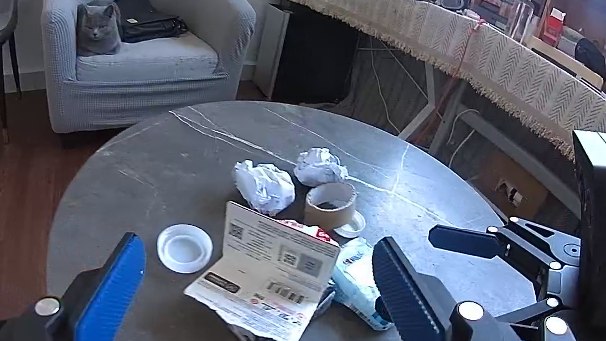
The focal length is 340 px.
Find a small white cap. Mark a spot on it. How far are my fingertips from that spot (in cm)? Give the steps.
Where the fingertips would meet: pixel (255, 236), depth ≈ 13.1 cm
Small white cap: pixel (183, 247), depth ≈ 24.8 cm
Ahead = object depth − fingertip depth = 24.8 − 13.1 = 11.7 cm
Right of the fingertips ≈ -5.5 cm
Down from the fingertips ≈ 4.1 cm
Distance = √(ahead² + right² + down²) = √(11.7² + (-5.5)² + 4.1²) = 13.6 cm
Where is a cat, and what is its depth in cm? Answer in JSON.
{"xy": [97, 32], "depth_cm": 88.0}
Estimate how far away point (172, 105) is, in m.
1.140
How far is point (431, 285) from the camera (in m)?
0.082
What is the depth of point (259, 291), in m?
0.204
